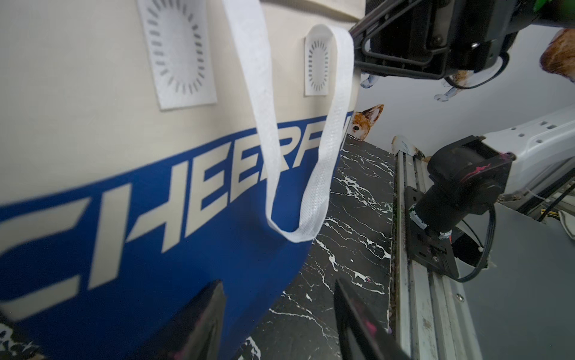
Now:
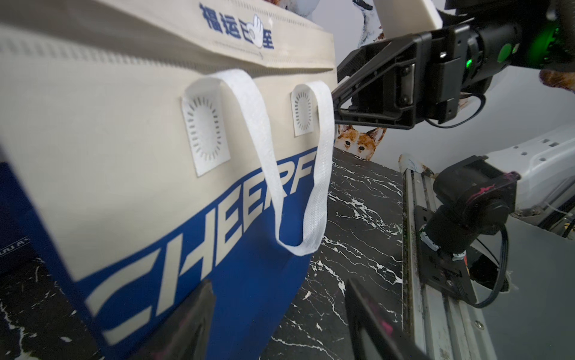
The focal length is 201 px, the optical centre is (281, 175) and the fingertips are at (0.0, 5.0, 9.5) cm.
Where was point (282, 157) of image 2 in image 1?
[286, 120]
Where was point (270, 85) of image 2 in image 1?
[280, 19]
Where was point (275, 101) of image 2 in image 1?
[284, 43]
